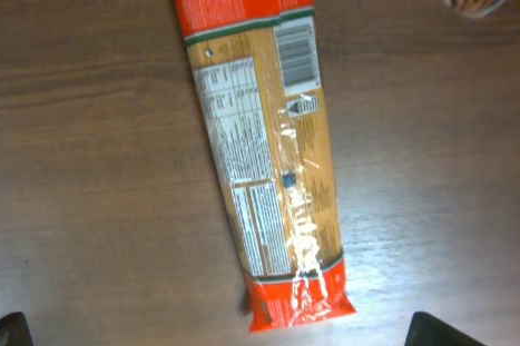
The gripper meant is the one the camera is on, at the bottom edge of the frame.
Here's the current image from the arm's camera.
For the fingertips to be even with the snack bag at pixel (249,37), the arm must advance 17.7 cm.
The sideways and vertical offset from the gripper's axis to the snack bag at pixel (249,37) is 1.6 cm to the right and 7.0 cm up.
